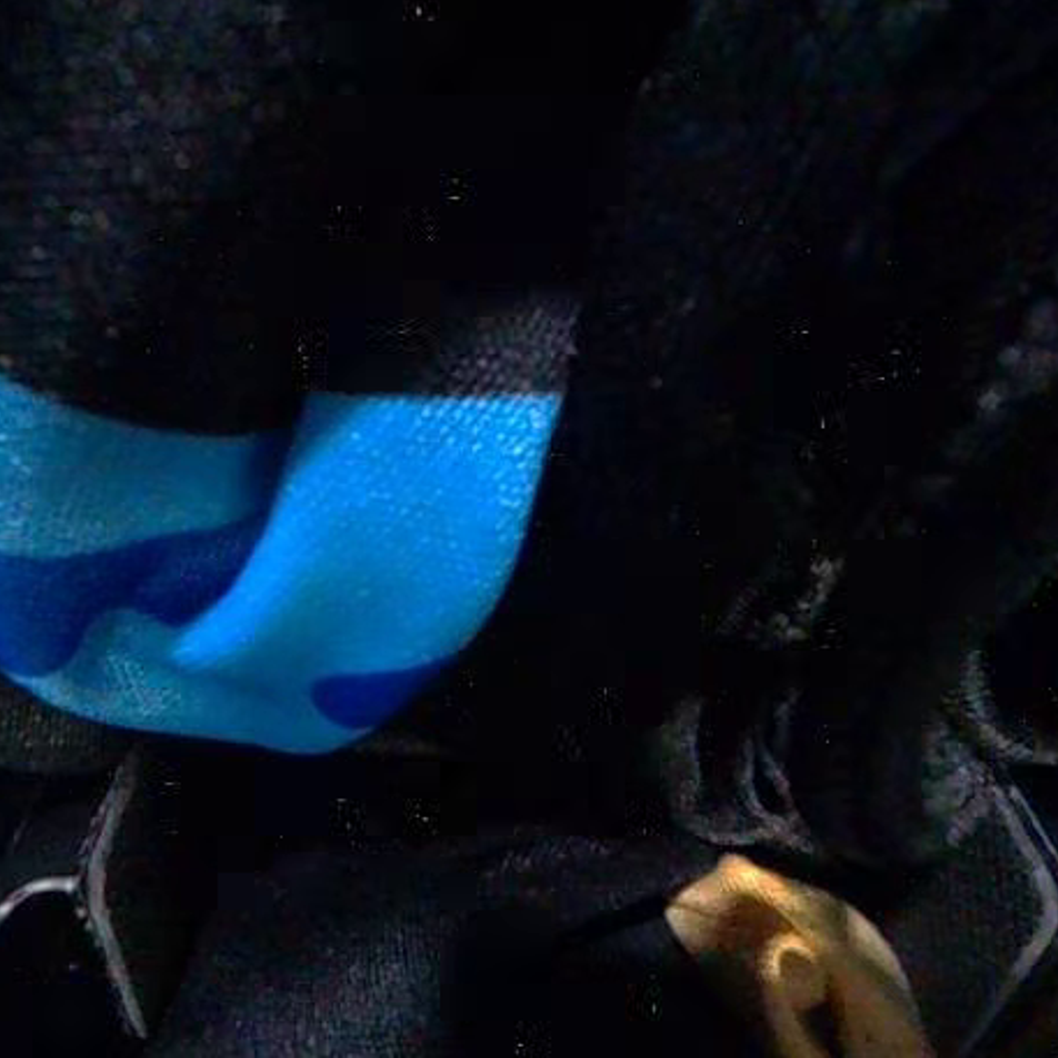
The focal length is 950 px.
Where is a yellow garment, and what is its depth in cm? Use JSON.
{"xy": [785, 948], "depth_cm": 8.3}
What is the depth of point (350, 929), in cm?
8.2
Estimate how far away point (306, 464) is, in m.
0.053
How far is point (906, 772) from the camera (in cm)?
6.3
